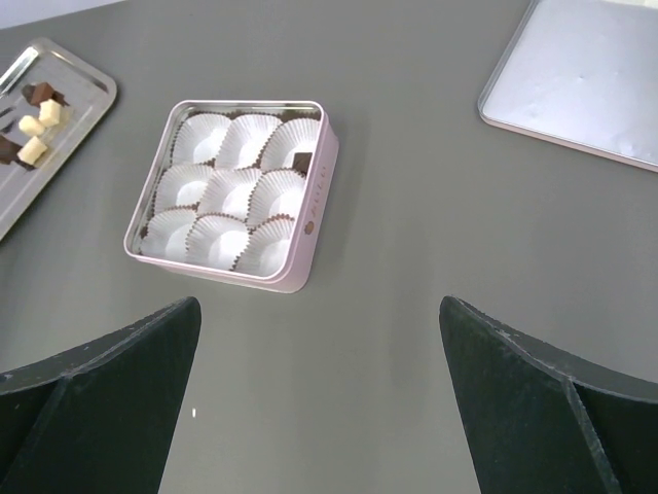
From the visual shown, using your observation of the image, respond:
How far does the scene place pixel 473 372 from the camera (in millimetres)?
116

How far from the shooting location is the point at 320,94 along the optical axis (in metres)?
0.458

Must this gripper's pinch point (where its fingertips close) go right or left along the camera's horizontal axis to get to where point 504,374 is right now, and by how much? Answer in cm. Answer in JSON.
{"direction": "right", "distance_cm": 4.6}

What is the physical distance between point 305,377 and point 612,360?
24.5 cm

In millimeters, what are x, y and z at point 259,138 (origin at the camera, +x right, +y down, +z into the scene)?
(-76, -122, 440)

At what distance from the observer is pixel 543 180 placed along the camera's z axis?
0.358m

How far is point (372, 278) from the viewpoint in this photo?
374 millimetres

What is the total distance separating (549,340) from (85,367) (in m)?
0.329

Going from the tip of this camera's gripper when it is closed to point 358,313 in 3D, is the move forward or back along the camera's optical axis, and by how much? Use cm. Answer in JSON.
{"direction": "forward", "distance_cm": 21.9}

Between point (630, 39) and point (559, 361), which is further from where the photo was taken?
point (630, 39)

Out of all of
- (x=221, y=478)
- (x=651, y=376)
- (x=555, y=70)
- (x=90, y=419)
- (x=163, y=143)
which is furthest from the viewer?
(x=163, y=143)

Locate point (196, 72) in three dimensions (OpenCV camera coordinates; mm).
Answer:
(-174, -235, 528)

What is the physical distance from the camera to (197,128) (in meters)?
0.458

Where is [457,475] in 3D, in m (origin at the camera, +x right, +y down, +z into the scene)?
(0.099, 0.173, 0.307)

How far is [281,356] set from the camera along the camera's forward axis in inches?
14.81

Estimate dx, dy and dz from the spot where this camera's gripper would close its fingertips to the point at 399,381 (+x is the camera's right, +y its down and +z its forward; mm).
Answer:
(63, 90, 191)

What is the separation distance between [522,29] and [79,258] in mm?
561

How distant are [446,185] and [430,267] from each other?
81 millimetres

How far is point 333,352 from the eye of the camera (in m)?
0.364

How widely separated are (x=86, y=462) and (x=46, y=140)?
641mm

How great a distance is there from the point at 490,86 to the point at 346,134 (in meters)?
0.151

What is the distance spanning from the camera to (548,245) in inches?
13.36

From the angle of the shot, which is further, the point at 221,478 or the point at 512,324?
the point at 221,478

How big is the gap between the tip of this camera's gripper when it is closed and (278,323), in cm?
24.7

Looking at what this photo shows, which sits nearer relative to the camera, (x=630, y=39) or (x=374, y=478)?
(x=374, y=478)

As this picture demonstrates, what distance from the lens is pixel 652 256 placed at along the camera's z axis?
315 mm

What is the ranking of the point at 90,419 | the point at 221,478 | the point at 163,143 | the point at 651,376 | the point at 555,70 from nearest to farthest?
1. the point at 90,419
2. the point at 651,376
3. the point at 221,478
4. the point at 555,70
5. the point at 163,143
